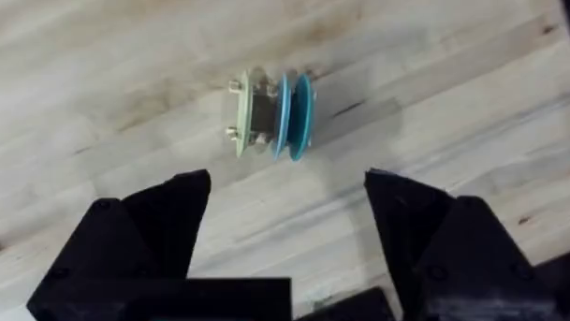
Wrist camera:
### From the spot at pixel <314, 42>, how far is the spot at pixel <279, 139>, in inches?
~7 inches

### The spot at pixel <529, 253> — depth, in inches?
~21 inches

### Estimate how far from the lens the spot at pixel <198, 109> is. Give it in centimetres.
~51 centimetres

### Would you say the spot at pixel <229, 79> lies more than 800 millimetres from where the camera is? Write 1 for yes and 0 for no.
0

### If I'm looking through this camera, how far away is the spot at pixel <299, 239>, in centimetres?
~54 centimetres

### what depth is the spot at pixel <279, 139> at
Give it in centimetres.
~41 centimetres

